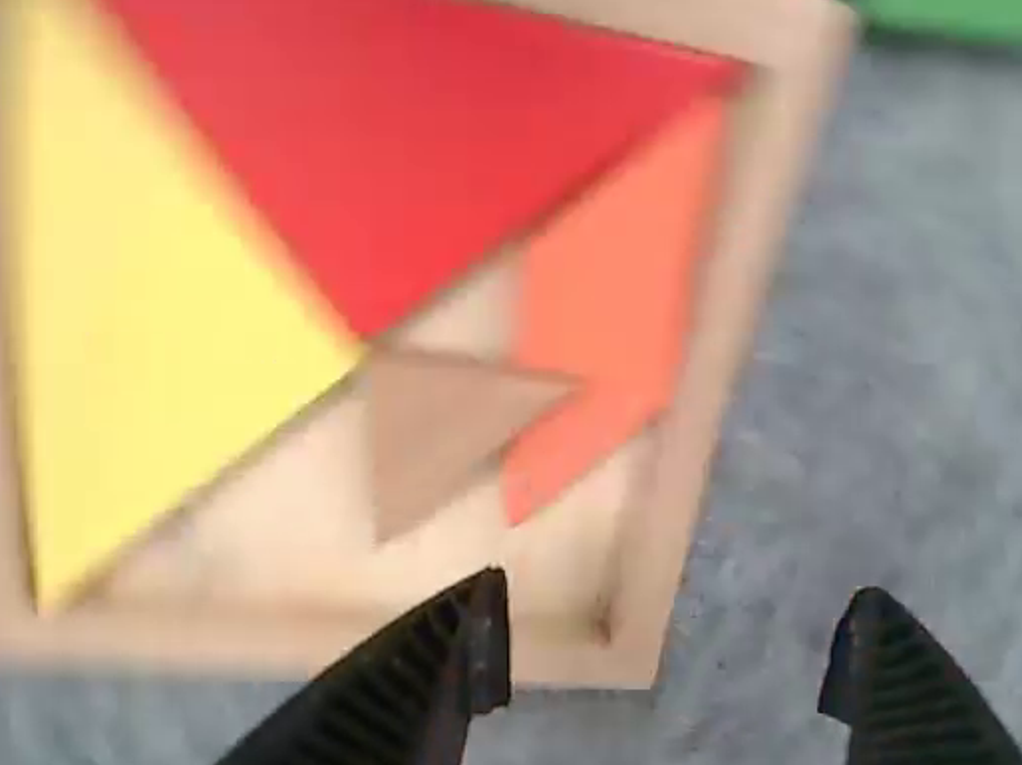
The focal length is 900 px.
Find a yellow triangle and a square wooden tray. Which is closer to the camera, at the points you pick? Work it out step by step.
Yellow triangle: at (128, 320), depth: about 14.3 cm
Square wooden tray: at (732, 362), depth: about 16.8 cm
Compare the depths: 14.3 < 16.8
Answer: yellow triangle
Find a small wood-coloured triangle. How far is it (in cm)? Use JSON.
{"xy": [434, 430], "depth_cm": 16.2}
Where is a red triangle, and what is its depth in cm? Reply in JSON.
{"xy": [386, 144], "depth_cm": 13.9}
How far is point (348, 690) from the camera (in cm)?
10.0
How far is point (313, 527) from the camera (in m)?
0.168
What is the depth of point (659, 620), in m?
0.188
